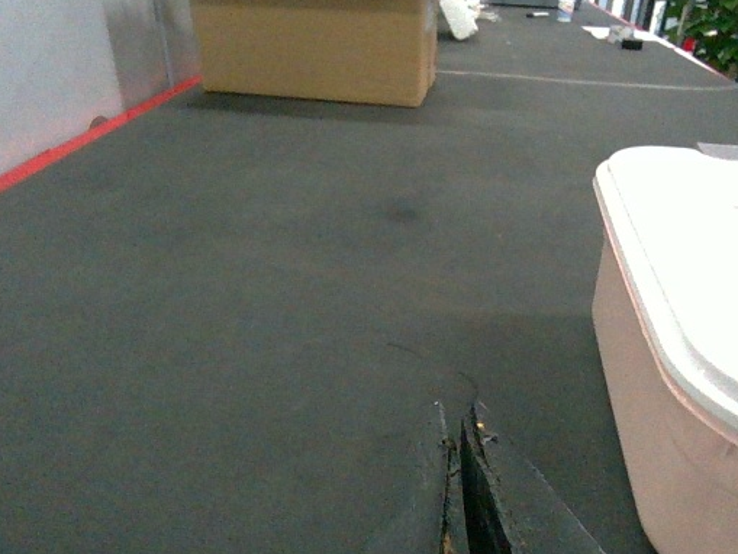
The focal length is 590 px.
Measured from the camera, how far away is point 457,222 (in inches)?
28.78

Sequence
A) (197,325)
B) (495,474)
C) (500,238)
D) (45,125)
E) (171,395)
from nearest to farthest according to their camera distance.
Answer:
(495,474) < (171,395) < (197,325) < (500,238) < (45,125)

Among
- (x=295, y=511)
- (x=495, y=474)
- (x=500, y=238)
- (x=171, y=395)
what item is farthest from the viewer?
(x=500, y=238)

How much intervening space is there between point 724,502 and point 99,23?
1158mm

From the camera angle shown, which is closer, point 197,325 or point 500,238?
point 197,325

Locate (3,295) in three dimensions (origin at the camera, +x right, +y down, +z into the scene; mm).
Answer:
(-355, 18, 591)

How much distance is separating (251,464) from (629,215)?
303 millimetres

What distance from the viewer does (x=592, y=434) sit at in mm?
413

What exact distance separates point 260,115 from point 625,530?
3.186 feet

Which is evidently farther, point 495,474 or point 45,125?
point 45,125

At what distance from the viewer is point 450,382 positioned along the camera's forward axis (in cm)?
46.6

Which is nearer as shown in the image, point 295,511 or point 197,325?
point 295,511

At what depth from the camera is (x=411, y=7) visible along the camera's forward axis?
1078 millimetres

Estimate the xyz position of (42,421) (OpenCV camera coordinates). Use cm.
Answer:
(-23.9, 10.7, 44.0)

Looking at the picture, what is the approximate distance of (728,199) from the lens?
15.24 inches

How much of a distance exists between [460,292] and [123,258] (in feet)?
1.197

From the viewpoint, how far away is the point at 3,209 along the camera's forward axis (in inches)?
30.07

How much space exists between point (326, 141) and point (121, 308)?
1.715 feet

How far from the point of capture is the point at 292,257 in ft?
2.137

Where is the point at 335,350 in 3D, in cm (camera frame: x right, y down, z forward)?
(-2.8, 6.3, 50.6)

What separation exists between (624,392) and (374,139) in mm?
714

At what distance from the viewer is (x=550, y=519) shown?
2.73 inches

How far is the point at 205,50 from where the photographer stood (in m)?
1.207
